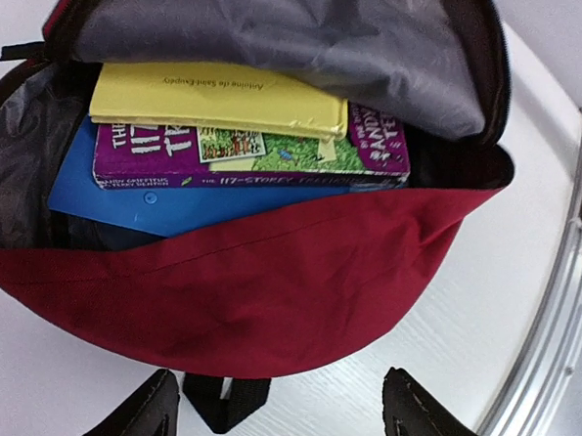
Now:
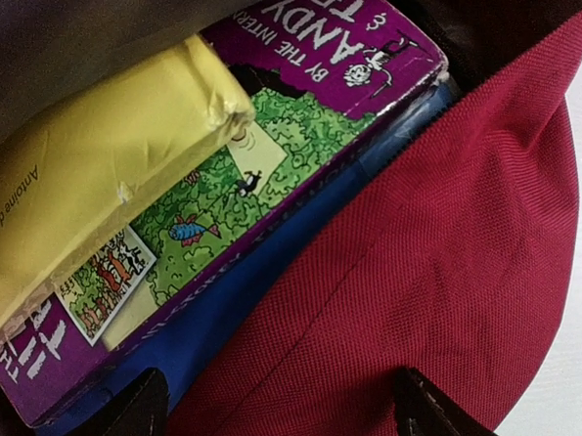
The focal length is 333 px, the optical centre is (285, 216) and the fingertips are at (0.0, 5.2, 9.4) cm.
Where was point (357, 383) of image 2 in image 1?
[294, 270]
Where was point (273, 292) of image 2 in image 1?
[296, 205]
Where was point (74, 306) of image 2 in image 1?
[205, 142]
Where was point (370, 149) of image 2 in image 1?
[360, 184]
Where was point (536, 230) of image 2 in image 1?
[404, 269]
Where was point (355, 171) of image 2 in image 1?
[348, 190]
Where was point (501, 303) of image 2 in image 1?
[370, 287]
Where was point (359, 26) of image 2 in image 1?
[388, 141]
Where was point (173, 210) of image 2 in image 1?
[285, 144]
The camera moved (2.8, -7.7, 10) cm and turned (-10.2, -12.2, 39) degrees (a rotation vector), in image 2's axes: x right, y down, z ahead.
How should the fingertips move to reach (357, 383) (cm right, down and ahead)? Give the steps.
Match in image 1: (294, 270)
Lens distortion: too large to triangulate
Depth ≈ 9.1 cm
Right of the camera ≈ 2.2 cm
Down from the camera ≈ 5.0 cm
Offset = (right, down, depth) − fingertips = (2.2, 5.0, 9.1) − (0.0, 5.2, 9.4) = (2.2, -0.2, -0.3) cm
Between the fingers? maybe
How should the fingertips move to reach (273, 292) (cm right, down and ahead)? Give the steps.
Match in image 1: (296, 205)
Lens distortion: small
Without the rotation = (296, 205) rotated by (10.2, 12.2, -39) degrees = (334, 119)
Disparity in y = 119 − 292 = -173 px
Pixels from centre = 119 − 216 = -97 px
Depth = (focal length × move down − pixels from centre × move ahead) ÷ disparity = (333 × (-7.7) − (-97) × 10) ÷ (-173) = (-2564.1 − (-970)) ÷ (-173) = -1594.1 ÷ (-173) = 9.2 cm
Right of the camera = (x − centre x) × depth ÷ focal length = (273 − 285) × 9.2 ÷ 333 = -0.3 cm
Down from the camera = (y − centre y) × depth ÷ focal length = (292 − 216) × 9.2 ÷ 333 = 2.1 cm
Offset = (right, down, depth) − fingertips = (-0.3, 2.1, 9.2) − (0.0, 5.2, 9.4) = (-0.3, -3.1, -0.2) cm
Between the fingers? no
